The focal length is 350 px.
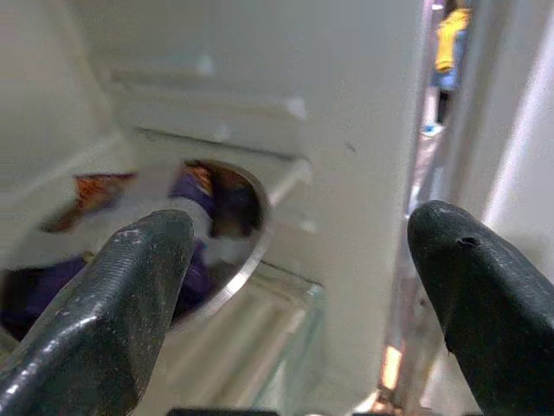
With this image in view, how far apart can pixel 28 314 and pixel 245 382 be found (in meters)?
0.224

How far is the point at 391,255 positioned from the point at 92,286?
28.8 centimetres

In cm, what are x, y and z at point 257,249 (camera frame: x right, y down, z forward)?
(-1.2, 2.3, 18.2)

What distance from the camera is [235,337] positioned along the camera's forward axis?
37.9cm

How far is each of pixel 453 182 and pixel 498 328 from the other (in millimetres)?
200

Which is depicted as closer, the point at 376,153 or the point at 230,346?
the point at 376,153

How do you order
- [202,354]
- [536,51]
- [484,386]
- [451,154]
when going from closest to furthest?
1. [484,386]
2. [536,51]
3. [451,154]
4. [202,354]

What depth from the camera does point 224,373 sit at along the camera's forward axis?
1.146ft

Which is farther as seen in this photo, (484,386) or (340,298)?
(340,298)

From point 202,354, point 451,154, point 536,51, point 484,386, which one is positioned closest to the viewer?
point 484,386

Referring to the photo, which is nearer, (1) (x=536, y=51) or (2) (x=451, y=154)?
(1) (x=536, y=51)

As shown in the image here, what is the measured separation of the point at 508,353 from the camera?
6.3cm

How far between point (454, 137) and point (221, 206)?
0.157 meters

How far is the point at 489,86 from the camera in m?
0.194

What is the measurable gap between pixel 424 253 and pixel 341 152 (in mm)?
186

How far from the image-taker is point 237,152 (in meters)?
0.323

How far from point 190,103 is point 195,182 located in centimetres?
12.0

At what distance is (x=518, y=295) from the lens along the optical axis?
2.40 inches

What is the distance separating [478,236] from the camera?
0.075m

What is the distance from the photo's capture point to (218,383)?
1.122 ft

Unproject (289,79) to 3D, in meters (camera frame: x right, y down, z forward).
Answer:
(0.006, -0.091, 0.250)

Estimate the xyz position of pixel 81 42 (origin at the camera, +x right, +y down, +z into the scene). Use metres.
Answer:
(-0.197, -0.161, 0.340)

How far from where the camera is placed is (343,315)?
16.13 inches
